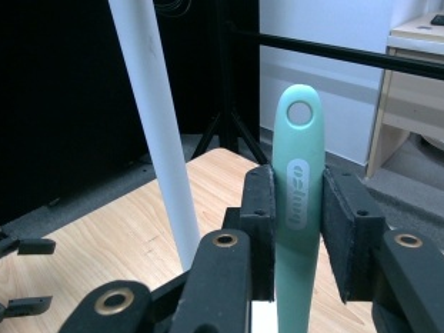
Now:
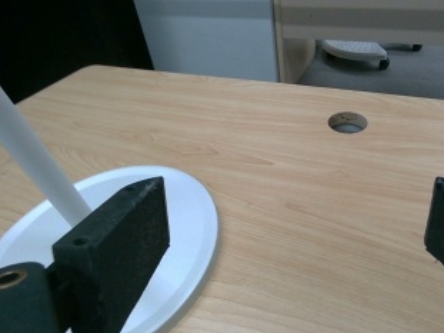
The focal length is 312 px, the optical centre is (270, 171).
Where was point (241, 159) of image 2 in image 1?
[337, 308]
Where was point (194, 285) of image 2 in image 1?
out of view
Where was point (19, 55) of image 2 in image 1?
hidden
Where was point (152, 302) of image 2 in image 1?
out of view
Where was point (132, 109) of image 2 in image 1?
hidden
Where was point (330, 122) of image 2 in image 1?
hidden
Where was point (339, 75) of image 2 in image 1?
[430, 163]
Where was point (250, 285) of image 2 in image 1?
out of view
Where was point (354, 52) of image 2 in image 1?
out of view
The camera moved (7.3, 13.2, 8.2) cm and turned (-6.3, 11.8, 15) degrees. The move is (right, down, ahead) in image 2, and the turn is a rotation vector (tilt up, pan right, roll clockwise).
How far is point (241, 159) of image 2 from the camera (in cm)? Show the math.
In image 1: (337, 308)
Lens distortion: small
With the camera's turn undone = (337, 308) rotated by (6.3, -11.8, -15) degrees = (298, 253)
Parallax in y = 253 - 159 = 94 px
Pixels from centre = 253 - 171 = 82 px
Depth = (focal length × move down - pixels from centre × move ahead) / parallax = (312 × 13.2 - 82 × 8.2) / 94 = (4118.4 - 672.4) / 94 = 3446 / 94 = 36.7 cm
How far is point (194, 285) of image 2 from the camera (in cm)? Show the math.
In image 1: out of view, so can't triangulate
Estimated depth ≈ 23.6 cm
